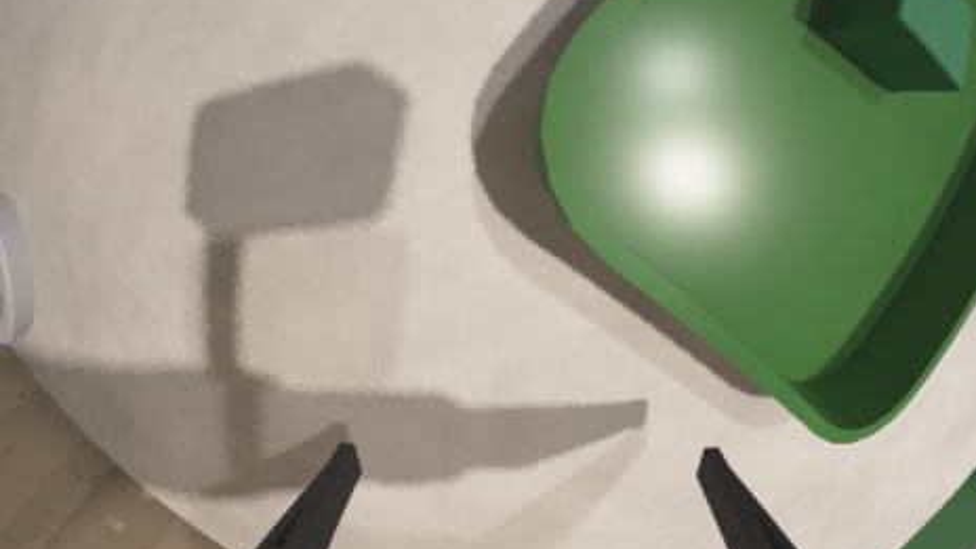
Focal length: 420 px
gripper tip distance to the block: 7 in
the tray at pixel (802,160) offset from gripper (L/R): 4 in right
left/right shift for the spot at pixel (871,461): 8 in right
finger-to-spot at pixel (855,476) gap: 8 in
